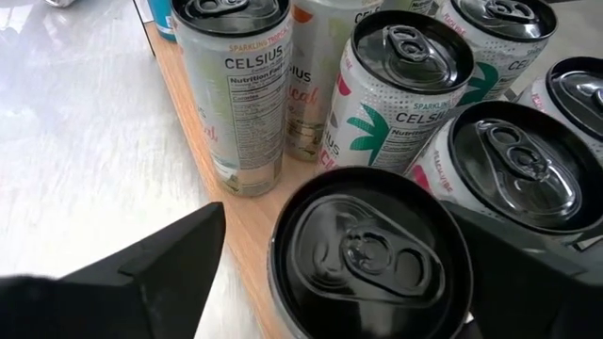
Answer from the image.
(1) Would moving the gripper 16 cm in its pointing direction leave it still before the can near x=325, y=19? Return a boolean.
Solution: false
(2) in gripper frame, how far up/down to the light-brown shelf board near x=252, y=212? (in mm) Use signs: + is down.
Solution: 64
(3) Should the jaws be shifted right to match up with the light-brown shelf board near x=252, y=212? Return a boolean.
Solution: false
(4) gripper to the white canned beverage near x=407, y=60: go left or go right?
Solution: right
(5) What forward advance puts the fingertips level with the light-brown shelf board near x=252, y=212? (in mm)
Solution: 126
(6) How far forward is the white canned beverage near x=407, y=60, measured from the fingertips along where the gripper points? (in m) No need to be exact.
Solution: 0.05
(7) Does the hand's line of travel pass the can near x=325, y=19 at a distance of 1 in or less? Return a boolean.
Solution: false
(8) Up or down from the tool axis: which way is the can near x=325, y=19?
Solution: up
